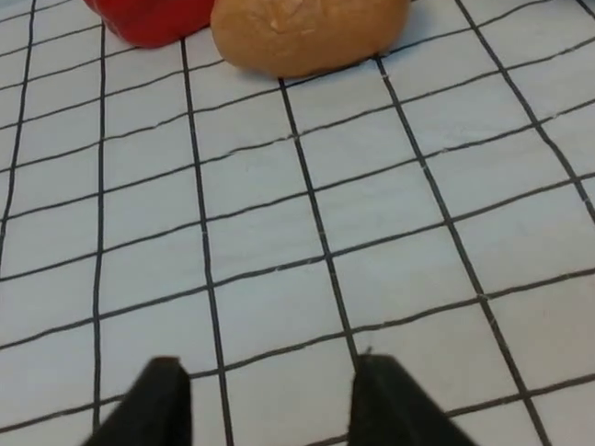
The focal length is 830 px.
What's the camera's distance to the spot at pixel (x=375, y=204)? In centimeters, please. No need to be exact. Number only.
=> 32
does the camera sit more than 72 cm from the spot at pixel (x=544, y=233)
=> no
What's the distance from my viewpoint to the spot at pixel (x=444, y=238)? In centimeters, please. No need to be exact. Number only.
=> 30
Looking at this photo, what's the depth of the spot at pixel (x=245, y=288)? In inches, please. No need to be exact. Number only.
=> 12
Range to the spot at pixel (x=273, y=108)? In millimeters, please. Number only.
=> 381
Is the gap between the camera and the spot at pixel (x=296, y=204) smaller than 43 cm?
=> yes
